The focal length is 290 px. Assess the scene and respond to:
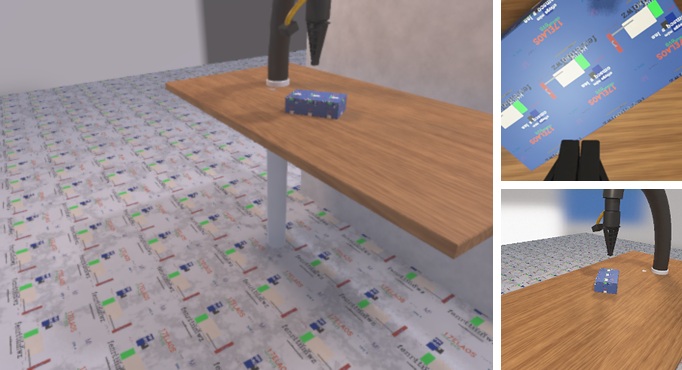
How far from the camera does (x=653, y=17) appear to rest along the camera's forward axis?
0.183 m

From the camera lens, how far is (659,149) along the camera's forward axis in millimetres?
296

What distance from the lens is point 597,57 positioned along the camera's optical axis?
0.196 metres

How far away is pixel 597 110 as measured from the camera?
21.5 centimetres

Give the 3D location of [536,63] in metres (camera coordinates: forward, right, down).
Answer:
(0.198, -0.037, -0.018)

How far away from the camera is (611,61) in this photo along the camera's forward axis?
7.75 inches

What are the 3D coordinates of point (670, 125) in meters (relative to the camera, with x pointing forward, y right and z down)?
(0.282, 0.076, 0.033)

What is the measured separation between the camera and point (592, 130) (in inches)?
8.81

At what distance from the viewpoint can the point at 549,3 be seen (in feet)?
0.587

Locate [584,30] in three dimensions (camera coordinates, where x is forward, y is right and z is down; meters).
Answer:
(0.187, -0.004, -0.038)

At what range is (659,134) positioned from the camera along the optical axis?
287mm

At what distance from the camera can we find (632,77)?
0.665 ft
